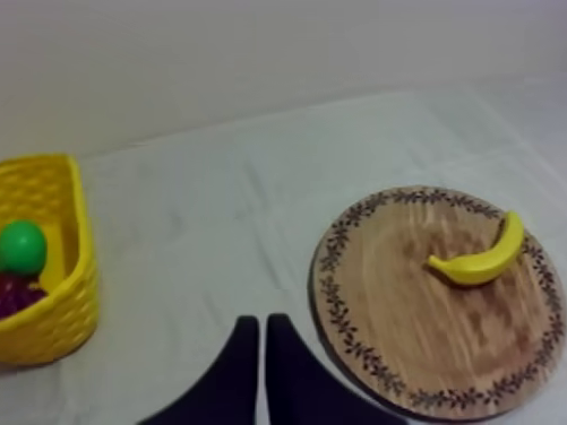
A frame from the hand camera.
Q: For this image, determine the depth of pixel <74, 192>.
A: 431 millimeters
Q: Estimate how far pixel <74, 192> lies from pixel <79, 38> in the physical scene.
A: 217 millimeters
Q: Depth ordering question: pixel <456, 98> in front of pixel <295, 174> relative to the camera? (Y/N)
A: N
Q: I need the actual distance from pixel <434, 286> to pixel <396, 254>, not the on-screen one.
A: 58 millimeters
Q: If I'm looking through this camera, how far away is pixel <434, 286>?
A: 458 millimeters
